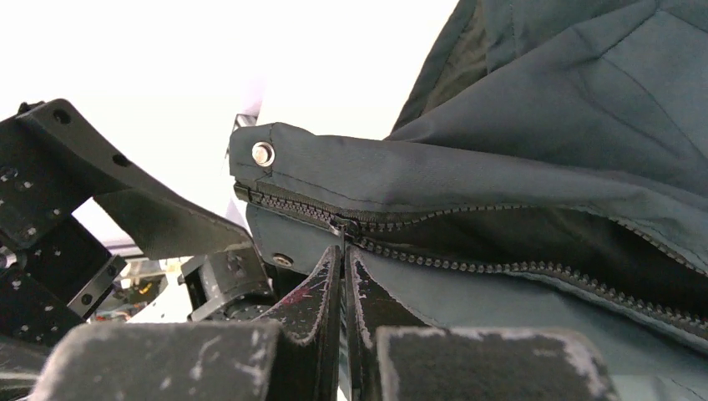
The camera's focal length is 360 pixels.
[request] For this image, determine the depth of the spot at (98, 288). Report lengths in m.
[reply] Maybe 0.196 meters.
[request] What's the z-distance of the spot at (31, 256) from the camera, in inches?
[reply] Its depth is about 7.0 inches.
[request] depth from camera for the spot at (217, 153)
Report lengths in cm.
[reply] Depth: 64.5 centimeters.
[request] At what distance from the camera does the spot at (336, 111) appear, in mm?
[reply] Its depth is about 417 millimeters.
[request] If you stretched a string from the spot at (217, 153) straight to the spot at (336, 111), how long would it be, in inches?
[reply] Close to 12.6 inches.
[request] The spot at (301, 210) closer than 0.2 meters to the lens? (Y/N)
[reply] Y
